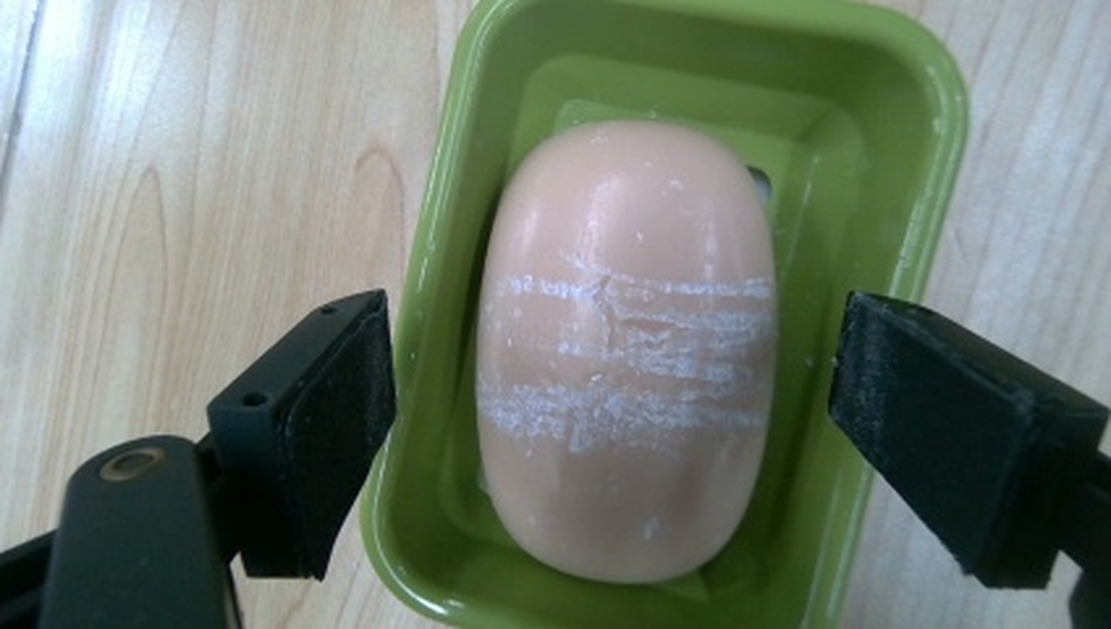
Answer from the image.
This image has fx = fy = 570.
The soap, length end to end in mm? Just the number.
86
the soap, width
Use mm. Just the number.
55
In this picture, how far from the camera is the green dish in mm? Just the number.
109
